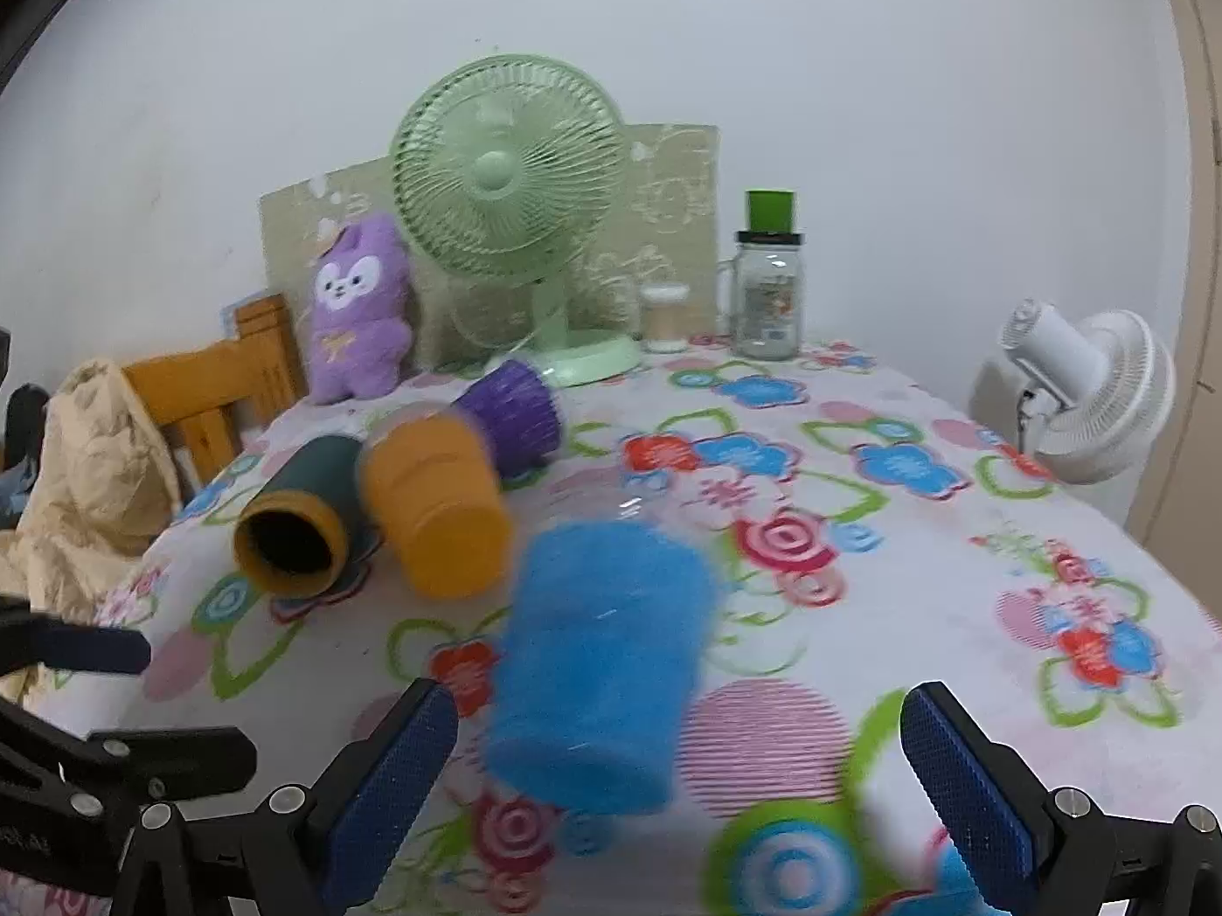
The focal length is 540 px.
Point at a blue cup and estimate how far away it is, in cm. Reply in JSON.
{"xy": [603, 660], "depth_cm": 13.2}
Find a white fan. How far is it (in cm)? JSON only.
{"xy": [1093, 389], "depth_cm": 57.2}
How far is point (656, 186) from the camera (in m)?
0.56
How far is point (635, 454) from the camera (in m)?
0.36
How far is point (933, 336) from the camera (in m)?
0.72
